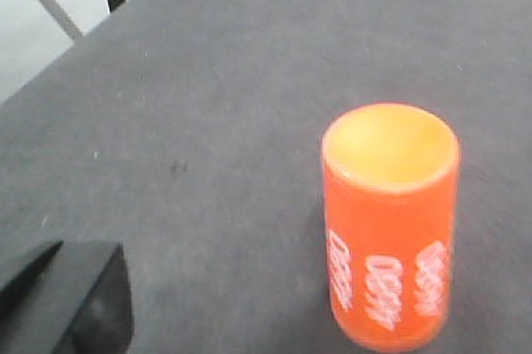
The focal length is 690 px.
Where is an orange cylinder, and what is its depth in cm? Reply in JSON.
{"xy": [389, 156], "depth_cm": 20.9}
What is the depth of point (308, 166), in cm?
32.0
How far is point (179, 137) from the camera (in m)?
0.337
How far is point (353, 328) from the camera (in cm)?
24.2
